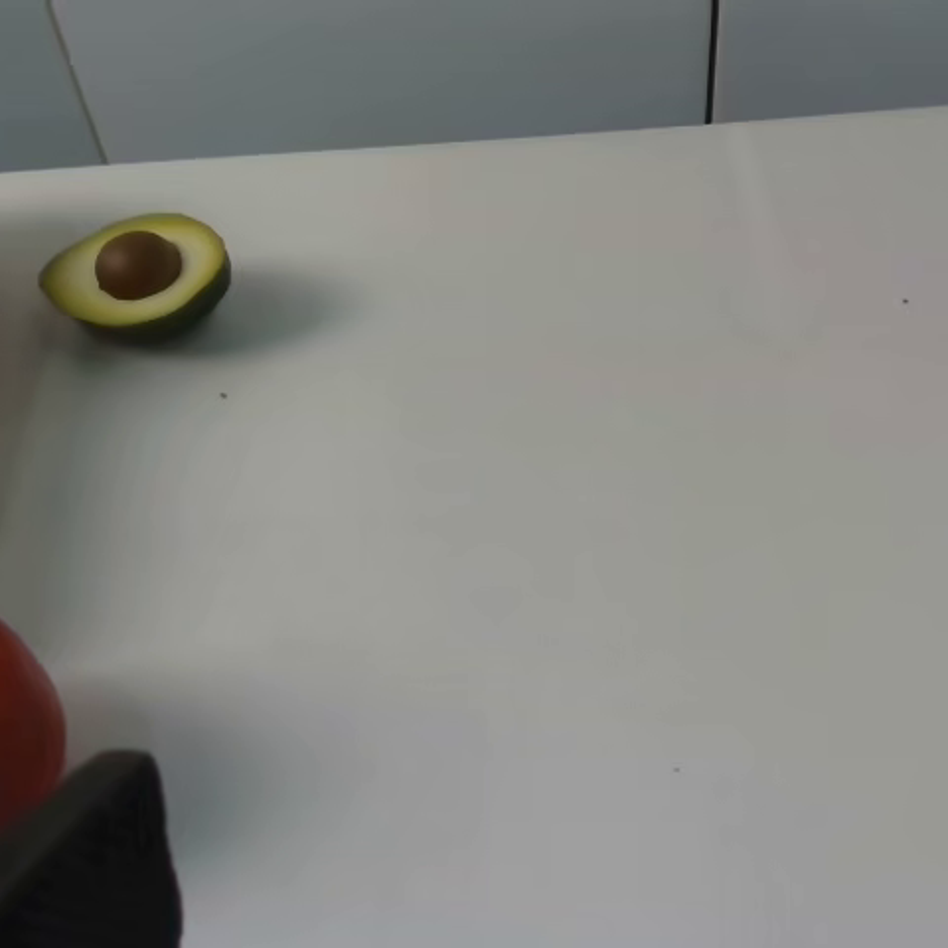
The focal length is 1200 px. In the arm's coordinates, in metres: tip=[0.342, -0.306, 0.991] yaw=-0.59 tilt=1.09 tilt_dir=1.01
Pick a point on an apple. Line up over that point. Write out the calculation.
Apple: at (4, 711)
Spot straight below the gripper: below the image
Gap right in the image ≈ -0.176 m
Gap up in the image ≈ 0.126 m
Image right, in the arm's axes = (cos(yaw), sin(yaw)) = (cos(-0.59), sin(-0.59)) = (0.831, -0.556)
Image up, in the arm's axes = (-sin(yaw), cos(yaw)) = (0.556, 0.831)
Move = gap right × image right + gap up × image up = -0.176 × (0.831, -0.556) + 0.126 × (0.556, 0.831) = (-0.076, 0.203) m
New position = tip + move = (0.342, -0.306) + (-0.076, 0.203) = (0.266, -0.103) m
Distance to move = √((-0.076)² + 0.203²) = 0.217 m
Lined up to begin with (within 0.02 m)? 0.217 ≥ 0.02, so no
